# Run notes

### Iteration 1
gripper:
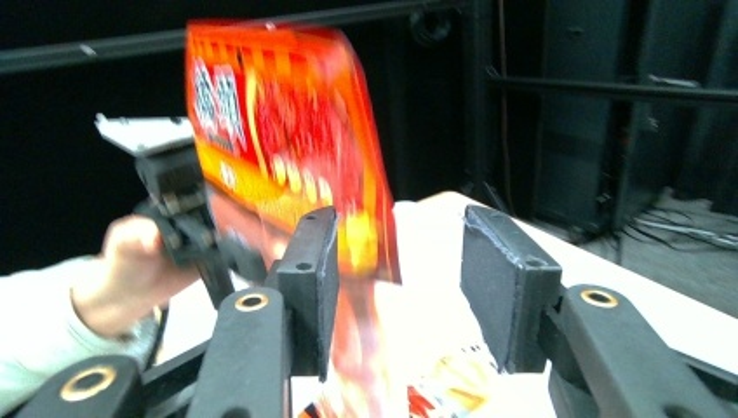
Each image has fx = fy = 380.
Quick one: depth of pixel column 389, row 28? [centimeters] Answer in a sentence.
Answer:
The distance between the lens and pixel column 389, row 28 is 137.3 cm.

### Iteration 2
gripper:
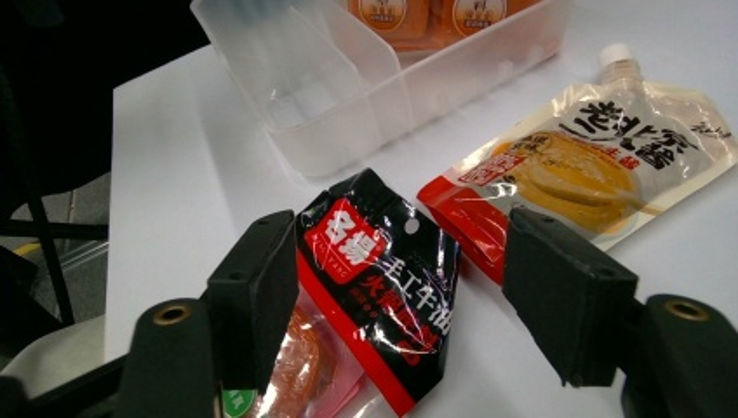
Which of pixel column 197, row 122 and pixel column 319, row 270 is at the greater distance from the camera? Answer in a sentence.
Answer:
From the camera's viewpoint, the farther of pixel column 197, row 122 and pixel column 319, row 270 is pixel column 197, row 122.
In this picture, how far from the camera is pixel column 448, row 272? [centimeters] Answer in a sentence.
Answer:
The camera's distance to pixel column 448, row 272 comes out to 16.3 cm.
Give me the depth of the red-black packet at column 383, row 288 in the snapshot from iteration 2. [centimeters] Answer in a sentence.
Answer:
The range from the camera to the red-black packet at column 383, row 288 in the snapshot from iteration 2 is 17.5 cm.
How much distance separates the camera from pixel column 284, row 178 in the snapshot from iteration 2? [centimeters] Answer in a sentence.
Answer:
As far as I can tell, pixel column 284, row 178 in the snapshot from iteration 2 is 26.4 cm from the camera.
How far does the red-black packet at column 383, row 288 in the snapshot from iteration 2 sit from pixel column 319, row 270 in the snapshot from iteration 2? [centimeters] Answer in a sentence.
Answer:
The segment joining pixel column 319, row 270 in the snapshot from iteration 2 and the red-black packet at column 383, row 288 in the snapshot from iteration 2 has a length of 3.5 cm.
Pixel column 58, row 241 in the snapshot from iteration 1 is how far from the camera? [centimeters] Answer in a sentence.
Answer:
Measured from the camera, pixel column 58, row 241 in the snapshot from iteration 1 is 106.2 cm away.
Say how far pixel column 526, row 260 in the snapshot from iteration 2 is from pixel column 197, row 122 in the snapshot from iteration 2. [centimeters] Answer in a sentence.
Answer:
The distance separating pixel column 526, row 260 in the snapshot from iteration 2 and pixel column 197, row 122 in the snapshot from iteration 2 is roughly 32.5 cm.
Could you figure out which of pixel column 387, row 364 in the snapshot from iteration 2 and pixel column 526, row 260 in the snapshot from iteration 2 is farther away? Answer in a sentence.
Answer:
Looking at pixel column 387, row 364 in the snapshot from iteration 2 and pixel column 526, row 260 in the snapshot from iteration 2, the one further back is pixel column 387, row 364 in the snapshot from iteration 2.
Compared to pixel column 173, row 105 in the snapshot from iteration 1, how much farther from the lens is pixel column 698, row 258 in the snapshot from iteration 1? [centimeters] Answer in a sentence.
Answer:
The extra depth of pixel column 698, row 258 in the snapshot from iteration 1 over pixel column 173, row 105 in the snapshot from iteration 1 is 41.3 cm.
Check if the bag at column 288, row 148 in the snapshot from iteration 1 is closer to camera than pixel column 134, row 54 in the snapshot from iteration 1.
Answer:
Yes.
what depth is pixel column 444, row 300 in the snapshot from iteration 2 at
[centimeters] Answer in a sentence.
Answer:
Measured from the camera, pixel column 444, row 300 in the snapshot from iteration 2 is 15.9 cm away.
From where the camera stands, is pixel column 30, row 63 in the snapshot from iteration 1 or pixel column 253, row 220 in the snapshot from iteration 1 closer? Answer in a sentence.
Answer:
Of pixel column 30, row 63 in the snapshot from iteration 1 and pixel column 253, row 220 in the snapshot from iteration 1, the one in front from the camera's view is pixel column 253, row 220 in the snapshot from iteration 1.
